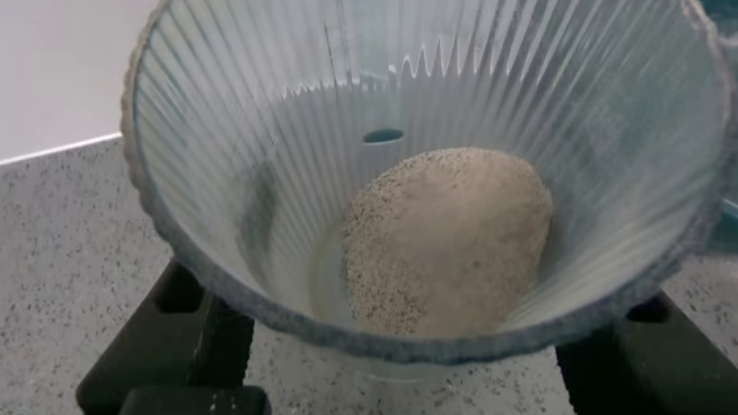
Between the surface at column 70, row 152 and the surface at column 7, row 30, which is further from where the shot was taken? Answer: The surface at column 70, row 152.
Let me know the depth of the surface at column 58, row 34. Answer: 26.0cm.
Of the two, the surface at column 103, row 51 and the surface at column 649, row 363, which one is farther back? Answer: The surface at column 103, row 51.
